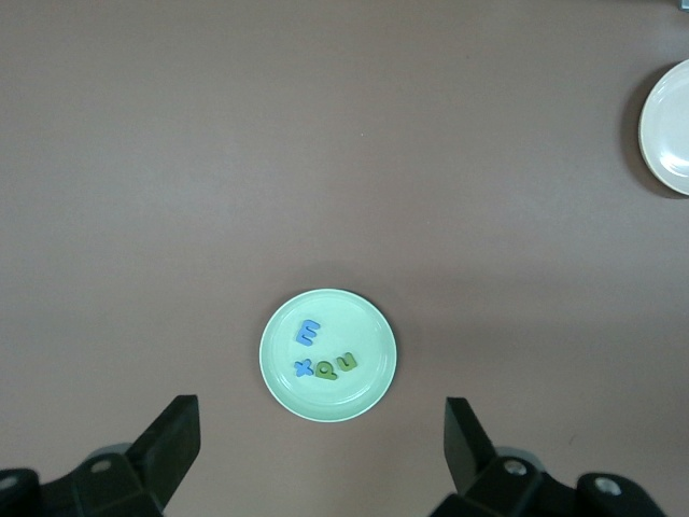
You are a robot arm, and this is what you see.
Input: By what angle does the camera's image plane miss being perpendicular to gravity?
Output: 4°.
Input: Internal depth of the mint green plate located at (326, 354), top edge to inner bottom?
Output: 20 millimeters.
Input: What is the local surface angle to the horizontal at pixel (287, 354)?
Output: 4°.
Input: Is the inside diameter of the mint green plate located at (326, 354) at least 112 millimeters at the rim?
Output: Yes.
